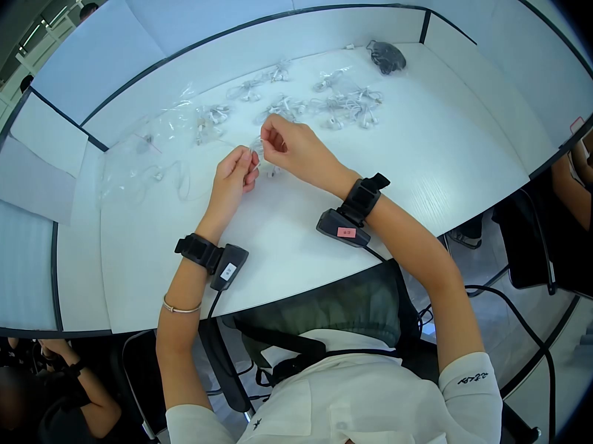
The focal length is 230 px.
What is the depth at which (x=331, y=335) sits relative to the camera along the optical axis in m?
0.360

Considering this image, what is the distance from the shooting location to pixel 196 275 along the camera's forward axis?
0.292m

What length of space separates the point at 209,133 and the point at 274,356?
44.7 centimetres

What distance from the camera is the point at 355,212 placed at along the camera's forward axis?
0.282 meters

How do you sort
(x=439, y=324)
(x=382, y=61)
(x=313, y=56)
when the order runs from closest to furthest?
1. (x=439, y=324)
2. (x=382, y=61)
3. (x=313, y=56)

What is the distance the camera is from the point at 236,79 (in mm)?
427

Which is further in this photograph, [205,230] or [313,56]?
[313,56]

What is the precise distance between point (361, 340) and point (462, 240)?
71.4 centimetres

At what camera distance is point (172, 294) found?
10.56 inches

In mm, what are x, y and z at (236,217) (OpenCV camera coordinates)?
(-90, -7, 339)

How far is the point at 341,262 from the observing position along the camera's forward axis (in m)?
0.321

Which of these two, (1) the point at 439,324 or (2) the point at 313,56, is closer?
(1) the point at 439,324

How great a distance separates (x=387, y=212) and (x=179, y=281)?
29.1 cm

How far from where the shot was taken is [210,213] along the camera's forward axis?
11.41 inches

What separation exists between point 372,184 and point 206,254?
23.1cm

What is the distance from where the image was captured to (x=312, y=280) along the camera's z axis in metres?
0.317

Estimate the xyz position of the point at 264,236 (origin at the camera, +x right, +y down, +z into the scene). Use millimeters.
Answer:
(-47, 21, 333)

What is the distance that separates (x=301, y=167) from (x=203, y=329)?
0.337 metres

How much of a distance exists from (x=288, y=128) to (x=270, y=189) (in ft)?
0.360

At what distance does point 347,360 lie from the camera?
11.86 inches

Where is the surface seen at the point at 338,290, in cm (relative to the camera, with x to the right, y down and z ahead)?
(8.1, 13.2, 42.2)

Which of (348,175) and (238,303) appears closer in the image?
(348,175)

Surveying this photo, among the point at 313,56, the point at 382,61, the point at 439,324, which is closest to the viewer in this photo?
the point at 439,324
